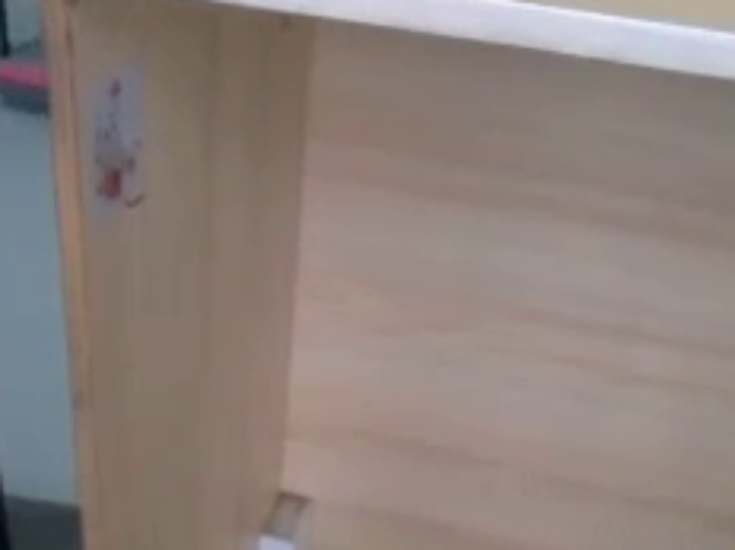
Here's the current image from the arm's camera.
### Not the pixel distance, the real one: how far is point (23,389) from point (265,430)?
Somewhere around 751 mm.

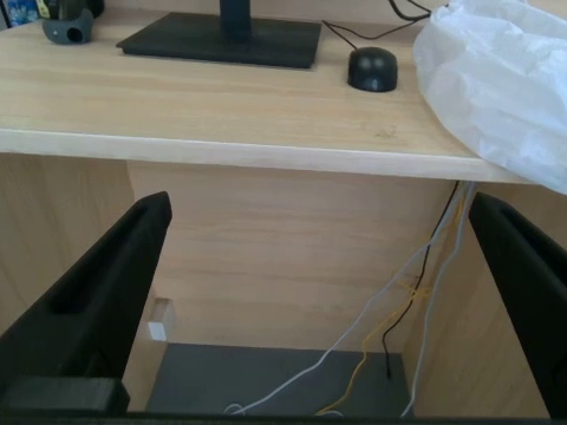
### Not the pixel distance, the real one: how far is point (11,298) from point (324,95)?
Somewhere around 509 mm.

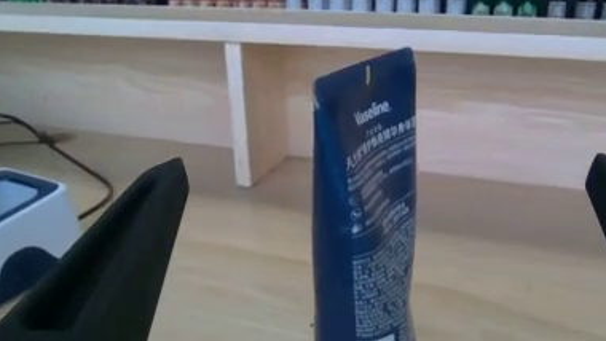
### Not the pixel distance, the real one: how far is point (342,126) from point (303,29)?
Somewhere around 323 mm.

